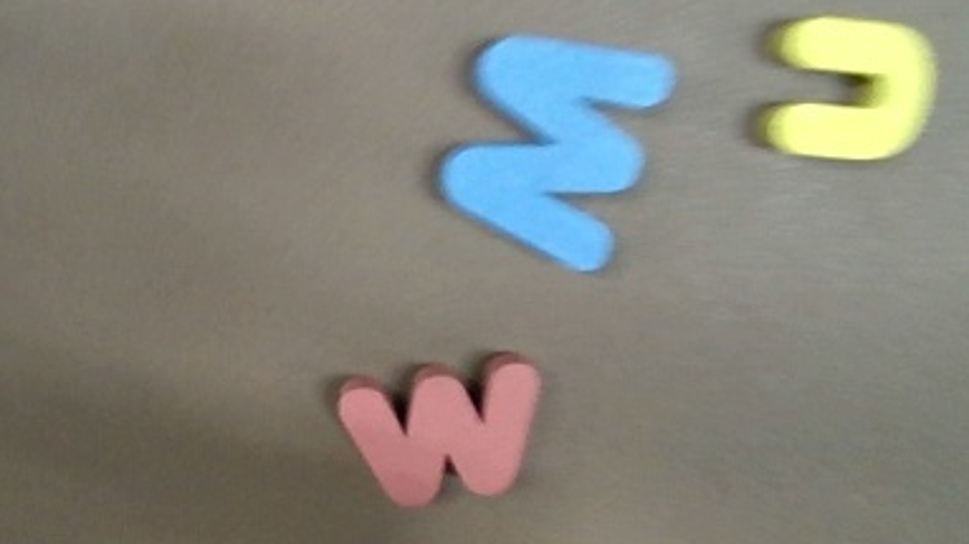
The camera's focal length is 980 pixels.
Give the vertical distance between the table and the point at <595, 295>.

0.0 in.

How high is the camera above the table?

6.9 in.

